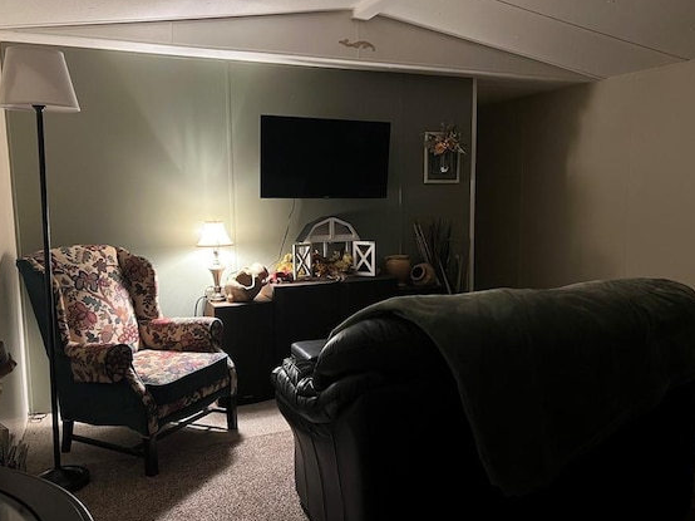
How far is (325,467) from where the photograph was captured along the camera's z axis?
218 cm

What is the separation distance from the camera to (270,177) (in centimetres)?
420

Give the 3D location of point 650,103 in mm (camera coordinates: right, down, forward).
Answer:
(2305, -1192, 4498)

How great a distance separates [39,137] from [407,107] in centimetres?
282

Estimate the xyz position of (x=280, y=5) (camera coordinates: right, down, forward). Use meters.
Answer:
(-0.42, -1.60, 3.76)

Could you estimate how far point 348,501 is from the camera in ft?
6.56

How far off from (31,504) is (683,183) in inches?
176

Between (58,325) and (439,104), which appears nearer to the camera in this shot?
(58,325)

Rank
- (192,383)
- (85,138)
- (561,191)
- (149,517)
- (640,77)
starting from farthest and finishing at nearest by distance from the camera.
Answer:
1. (561,191)
2. (640,77)
3. (85,138)
4. (192,383)
5. (149,517)

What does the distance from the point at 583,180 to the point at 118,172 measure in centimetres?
377

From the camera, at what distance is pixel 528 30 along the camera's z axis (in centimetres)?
414

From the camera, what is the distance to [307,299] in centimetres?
410

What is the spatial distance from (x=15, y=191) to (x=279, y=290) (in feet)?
5.65

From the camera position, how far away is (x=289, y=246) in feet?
14.7

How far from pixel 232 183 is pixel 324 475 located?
2546 mm

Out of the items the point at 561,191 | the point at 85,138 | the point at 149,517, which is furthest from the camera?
the point at 561,191

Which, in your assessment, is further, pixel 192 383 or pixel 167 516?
pixel 192 383

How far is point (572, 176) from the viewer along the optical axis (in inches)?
208

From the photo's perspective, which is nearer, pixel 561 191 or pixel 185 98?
pixel 185 98

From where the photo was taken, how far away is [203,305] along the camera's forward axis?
4229 mm

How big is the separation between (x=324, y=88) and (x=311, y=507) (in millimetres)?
3055

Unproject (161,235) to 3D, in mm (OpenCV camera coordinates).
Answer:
(-1269, -170, 4088)

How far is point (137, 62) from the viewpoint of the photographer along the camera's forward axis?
155 inches
